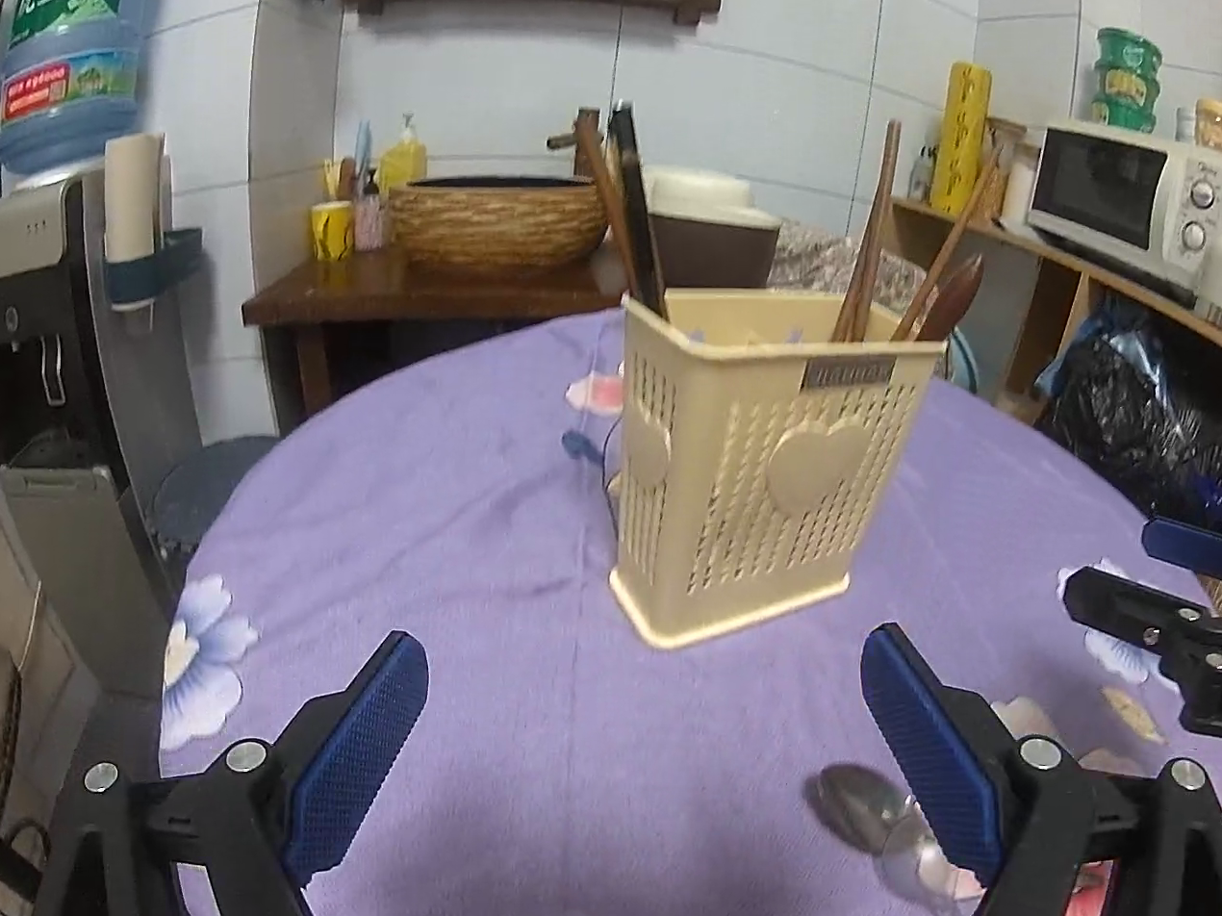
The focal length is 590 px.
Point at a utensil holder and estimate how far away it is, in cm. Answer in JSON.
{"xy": [763, 439], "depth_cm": 22.6}
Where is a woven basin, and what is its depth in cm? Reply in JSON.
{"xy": [447, 222], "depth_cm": 76.4}
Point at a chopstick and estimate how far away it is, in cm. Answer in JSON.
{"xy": [859, 295], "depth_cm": 28.7}
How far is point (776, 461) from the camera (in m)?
0.236
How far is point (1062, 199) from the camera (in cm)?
82.2
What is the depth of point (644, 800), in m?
0.208
